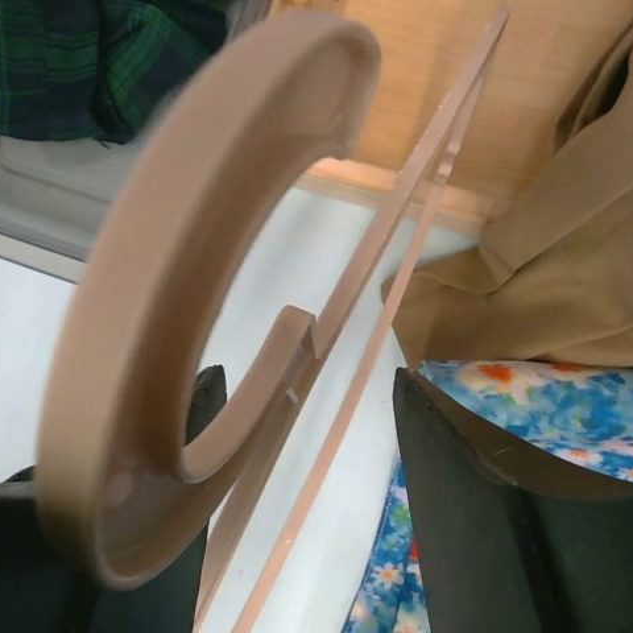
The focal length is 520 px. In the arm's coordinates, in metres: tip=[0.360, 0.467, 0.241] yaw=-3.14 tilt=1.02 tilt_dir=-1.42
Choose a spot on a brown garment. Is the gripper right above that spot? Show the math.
Brown garment: at (604, 267)
Spot straight below the gripper: (309, 378)
Offset right in the image ≈ 0.114 m
Offset up in the image ≈ 0.052 m
Image right, in the arm's axes = (cos(yaw), sin(yaw)) = (cos(-3.14), sin(-3.14)) = (-1.000, -0.002)
Image up, in the arm's axes = (-sin(yaw), cos(yaw)) = (0.002, -1.000)
Move = offset right × image right + offset up × image up = 0.114 × (-1.000, -0.002) + 0.052 × (0.002, -1.000) = (-0.114, -0.052) m
New position = tip + move = (0.360, 0.467) + (-0.114, -0.052) = (0.246, 0.415) m
Distance to move = √((-0.114)² + (-0.052)²) = 0.125 m
Lined up (within 0.02 m)? 0.125 ≥ 0.02, so no
